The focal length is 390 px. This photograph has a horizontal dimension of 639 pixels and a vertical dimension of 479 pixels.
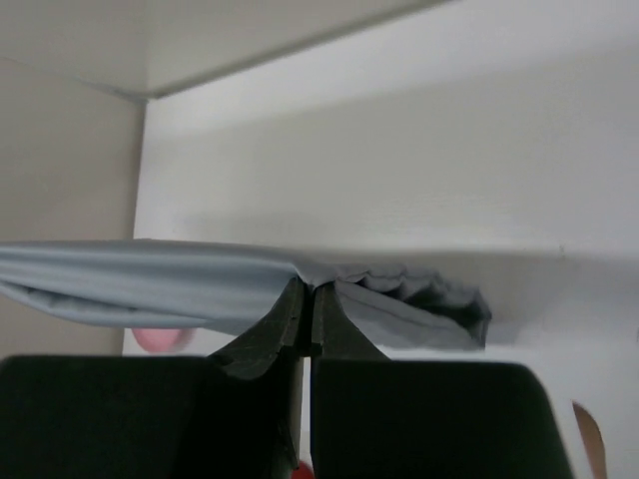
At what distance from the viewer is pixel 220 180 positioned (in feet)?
2.230

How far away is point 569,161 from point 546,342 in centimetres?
17.4

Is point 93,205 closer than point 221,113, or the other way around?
point 221,113

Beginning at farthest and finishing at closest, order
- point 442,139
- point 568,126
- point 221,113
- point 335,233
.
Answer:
point 221,113 > point 335,233 > point 442,139 > point 568,126

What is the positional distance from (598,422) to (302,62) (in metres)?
0.567

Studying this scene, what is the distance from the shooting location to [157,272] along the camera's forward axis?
0.209 meters

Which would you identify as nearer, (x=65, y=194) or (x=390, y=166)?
(x=390, y=166)

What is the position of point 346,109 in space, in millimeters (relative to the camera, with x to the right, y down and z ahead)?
(25, -173, 532)

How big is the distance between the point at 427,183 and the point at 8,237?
725 millimetres

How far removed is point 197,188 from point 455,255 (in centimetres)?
49.0

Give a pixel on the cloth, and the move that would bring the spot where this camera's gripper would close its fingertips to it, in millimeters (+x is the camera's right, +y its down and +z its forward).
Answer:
[151, 280], offset (-90, 5, 63)

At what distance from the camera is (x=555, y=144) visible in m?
0.378

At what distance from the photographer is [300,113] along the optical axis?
58.3 centimetres

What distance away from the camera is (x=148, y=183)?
32.35 inches

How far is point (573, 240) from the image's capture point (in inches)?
14.25

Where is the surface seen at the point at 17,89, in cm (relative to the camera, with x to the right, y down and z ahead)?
(-55.3, -26.2, 69.0)

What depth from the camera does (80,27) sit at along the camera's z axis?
57.4 cm

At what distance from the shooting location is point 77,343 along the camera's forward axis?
0.784 m
